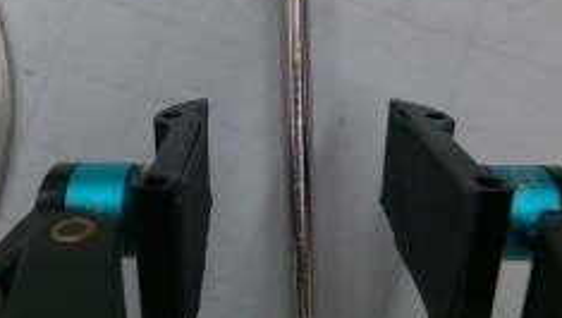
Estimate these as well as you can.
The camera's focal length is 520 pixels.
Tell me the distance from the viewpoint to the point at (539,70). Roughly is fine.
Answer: 5 inches or so.
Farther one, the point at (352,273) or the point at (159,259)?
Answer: The point at (352,273) is further away.
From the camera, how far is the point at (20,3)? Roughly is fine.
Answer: 5 inches, roughly.
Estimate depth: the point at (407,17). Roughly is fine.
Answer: Estimated at 5 inches.
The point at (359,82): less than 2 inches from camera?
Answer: No.
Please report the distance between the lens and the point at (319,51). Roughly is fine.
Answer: I'd estimate 5 inches.
